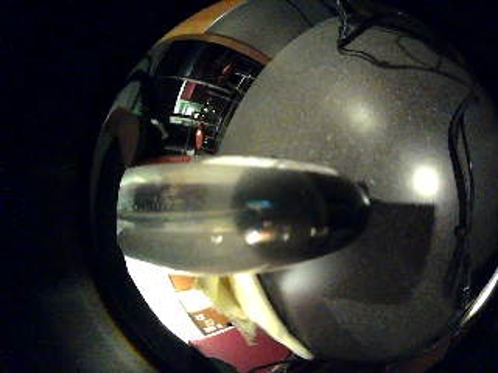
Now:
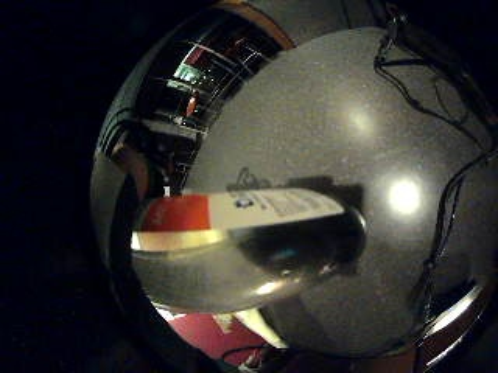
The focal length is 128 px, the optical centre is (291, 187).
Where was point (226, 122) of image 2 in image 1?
[229, 139]
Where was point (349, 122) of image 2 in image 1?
[328, 102]
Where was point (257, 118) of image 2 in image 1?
[253, 128]
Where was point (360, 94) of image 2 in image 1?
[332, 76]
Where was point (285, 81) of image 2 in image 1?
[271, 89]
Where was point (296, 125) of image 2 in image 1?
[284, 122]
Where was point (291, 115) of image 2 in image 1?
[280, 115]
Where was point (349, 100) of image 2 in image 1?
[325, 84]
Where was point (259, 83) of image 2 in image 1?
[250, 97]
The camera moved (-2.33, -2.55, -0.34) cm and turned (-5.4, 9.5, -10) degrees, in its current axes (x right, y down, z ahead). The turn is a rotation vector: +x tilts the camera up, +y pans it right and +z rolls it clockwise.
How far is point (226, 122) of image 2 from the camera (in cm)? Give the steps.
Match in image 1: (229, 139)
Lens distortion: too large to triangulate
Depth by eye ≈ 26.3 cm
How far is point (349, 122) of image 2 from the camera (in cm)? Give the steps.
Match in image 1: (328, 102)
Lens distortion: too large to triangulate
Depth by eye ≈ 11.5 cm
